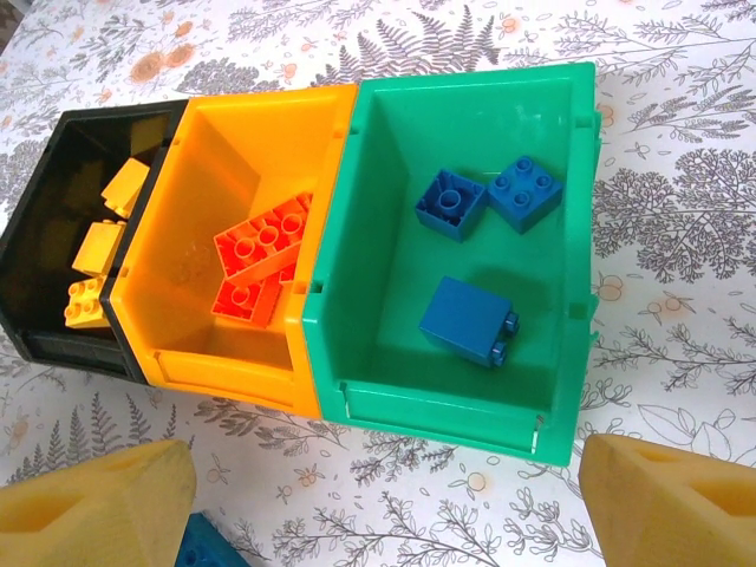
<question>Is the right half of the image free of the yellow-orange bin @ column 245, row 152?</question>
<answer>yes</answer>
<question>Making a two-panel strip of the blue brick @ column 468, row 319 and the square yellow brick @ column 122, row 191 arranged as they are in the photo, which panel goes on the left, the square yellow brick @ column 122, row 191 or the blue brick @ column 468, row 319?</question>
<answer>the square yellow brick</answer>
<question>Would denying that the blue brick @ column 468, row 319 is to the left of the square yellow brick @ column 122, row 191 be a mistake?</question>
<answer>no</answer>
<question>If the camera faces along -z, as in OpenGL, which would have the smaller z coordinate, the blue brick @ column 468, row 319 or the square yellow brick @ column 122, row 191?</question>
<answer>the square yellow brick</answer>
